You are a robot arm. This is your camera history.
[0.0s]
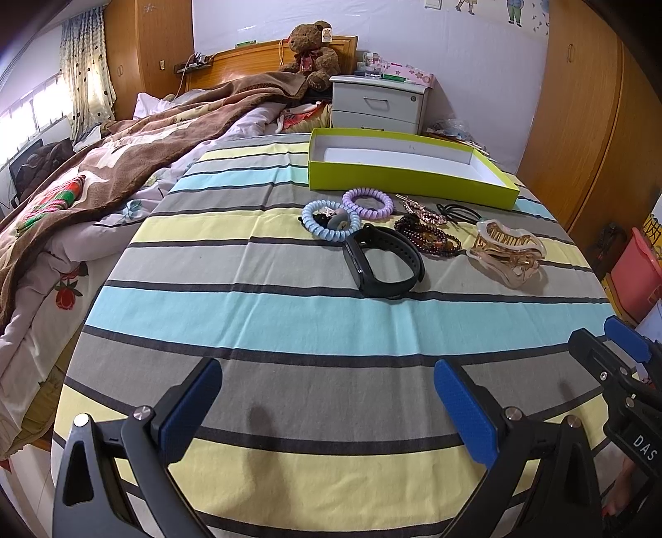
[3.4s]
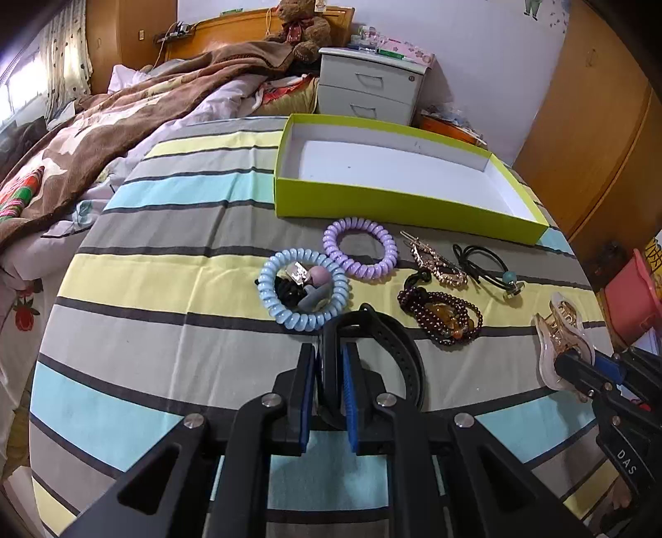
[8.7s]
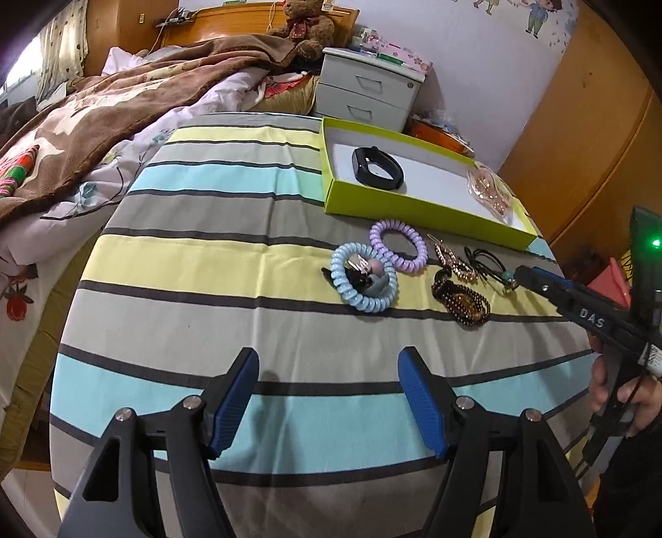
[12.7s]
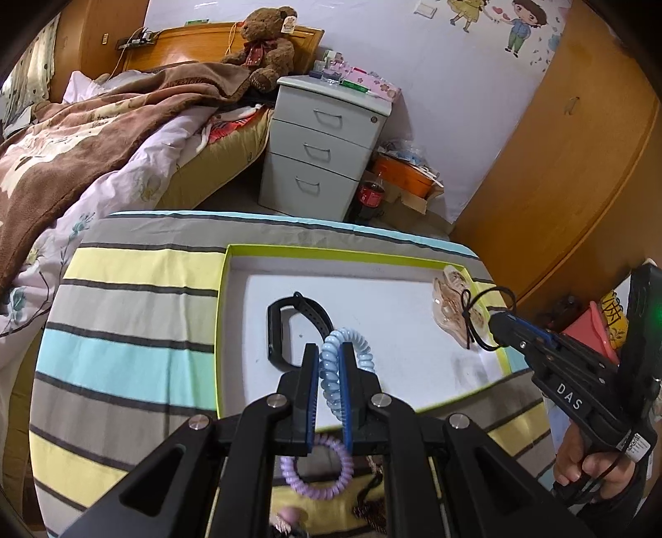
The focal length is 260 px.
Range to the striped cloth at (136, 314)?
I'd say 173 mm.
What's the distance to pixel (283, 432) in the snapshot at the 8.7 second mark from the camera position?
117 mm.
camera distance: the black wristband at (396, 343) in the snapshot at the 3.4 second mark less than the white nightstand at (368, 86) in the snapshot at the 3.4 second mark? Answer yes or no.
yes
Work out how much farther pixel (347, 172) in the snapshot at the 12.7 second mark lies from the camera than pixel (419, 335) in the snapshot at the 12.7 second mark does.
The gap is 639 mm.
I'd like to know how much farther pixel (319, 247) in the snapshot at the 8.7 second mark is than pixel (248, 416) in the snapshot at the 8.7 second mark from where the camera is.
Estimated 70 mm.
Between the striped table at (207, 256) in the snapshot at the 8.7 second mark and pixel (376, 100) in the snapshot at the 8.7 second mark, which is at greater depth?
Farther: pixel (376, 100) in the snapshot at the 8.7 second mark
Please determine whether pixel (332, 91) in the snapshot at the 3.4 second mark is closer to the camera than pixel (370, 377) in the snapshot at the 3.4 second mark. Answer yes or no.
no
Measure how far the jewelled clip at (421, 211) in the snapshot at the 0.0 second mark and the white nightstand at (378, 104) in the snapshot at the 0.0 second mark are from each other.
Around 913 mm.
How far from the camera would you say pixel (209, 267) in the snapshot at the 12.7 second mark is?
Estimated at 224 mm.
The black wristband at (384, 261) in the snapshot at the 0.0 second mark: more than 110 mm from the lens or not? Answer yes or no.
yes
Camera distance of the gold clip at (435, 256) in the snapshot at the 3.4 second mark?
About 180 mm from the camera.
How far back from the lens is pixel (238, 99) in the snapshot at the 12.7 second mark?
I'd say 699 mm.
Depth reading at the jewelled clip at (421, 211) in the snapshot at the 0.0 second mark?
Maybe 247 mm.
